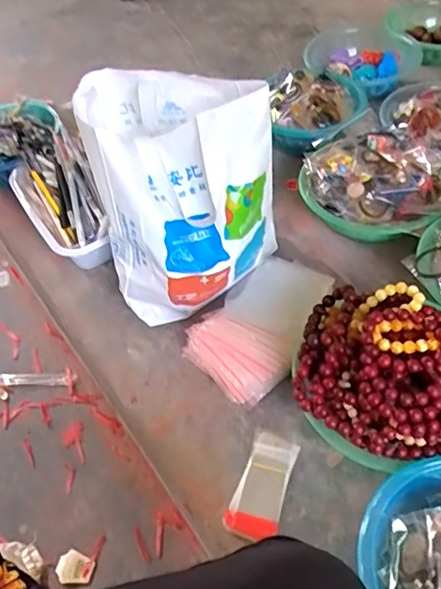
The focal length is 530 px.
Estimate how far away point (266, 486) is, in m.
0.628
